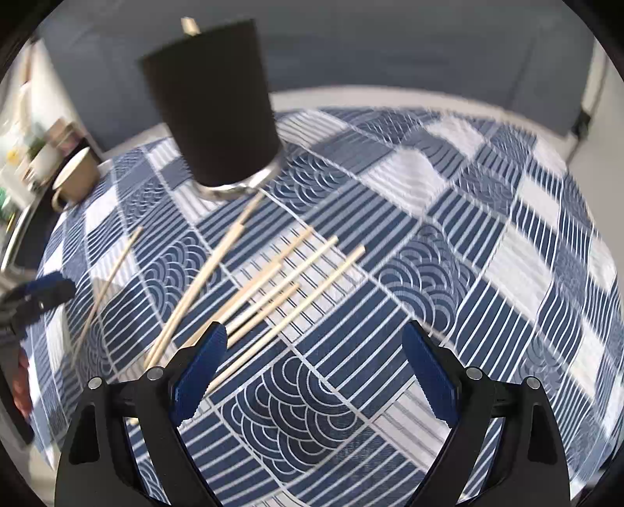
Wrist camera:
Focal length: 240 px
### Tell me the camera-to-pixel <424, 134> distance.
9.8in.

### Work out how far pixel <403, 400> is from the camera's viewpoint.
5.1in.

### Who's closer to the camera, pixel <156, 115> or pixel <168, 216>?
Pixel <168, 216>.

